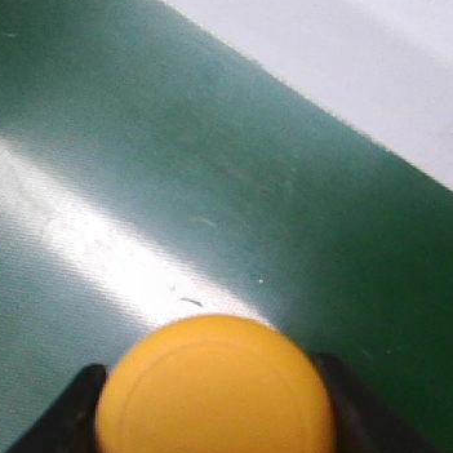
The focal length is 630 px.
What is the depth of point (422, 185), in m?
0.179
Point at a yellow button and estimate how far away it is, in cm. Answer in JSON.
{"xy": [214, 420], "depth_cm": 9.3}
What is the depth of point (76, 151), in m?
0.187
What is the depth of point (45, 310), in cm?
17.8
